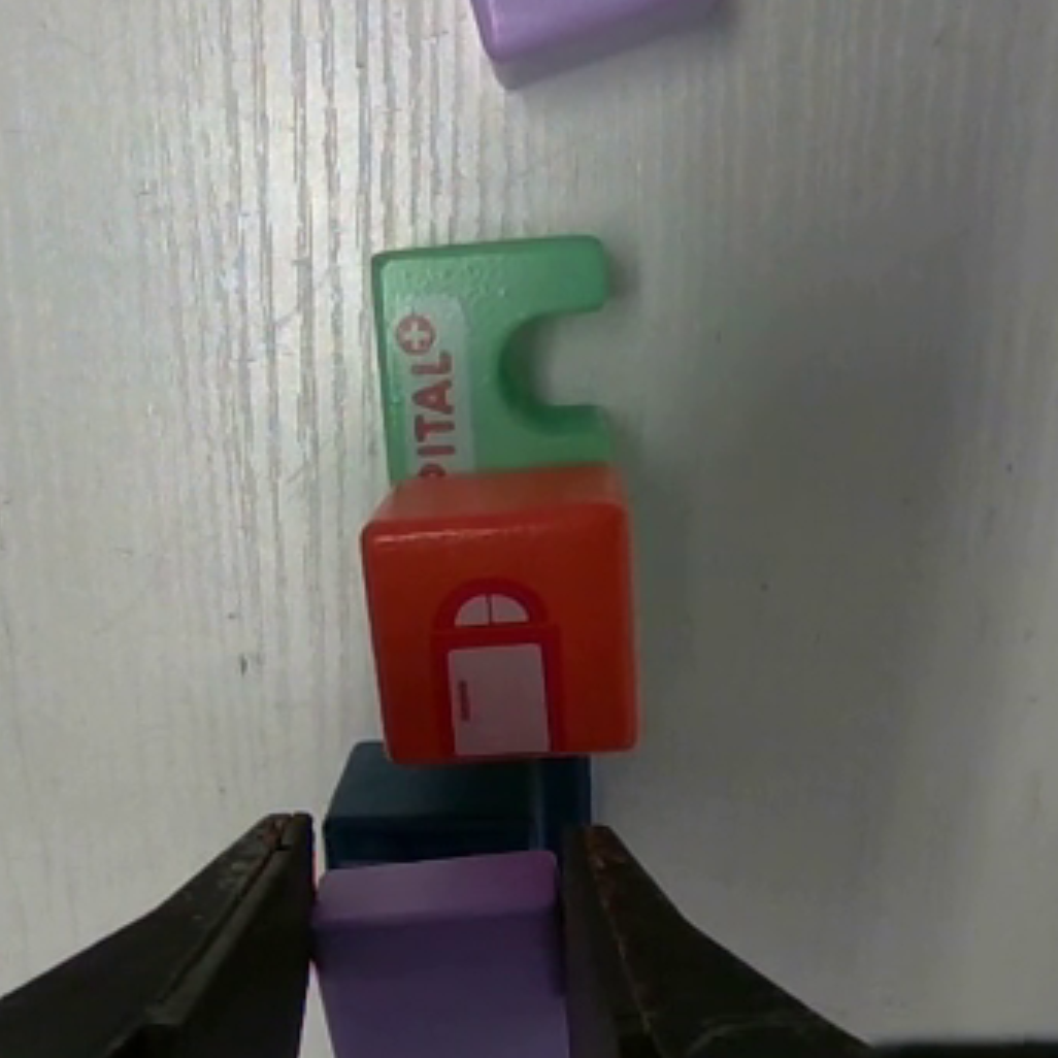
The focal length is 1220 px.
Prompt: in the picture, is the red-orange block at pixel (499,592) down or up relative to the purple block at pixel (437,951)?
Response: Up.

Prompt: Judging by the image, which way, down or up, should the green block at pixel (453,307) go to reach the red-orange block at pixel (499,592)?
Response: Down.

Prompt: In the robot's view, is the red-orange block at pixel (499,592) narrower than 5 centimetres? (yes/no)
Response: Yes.

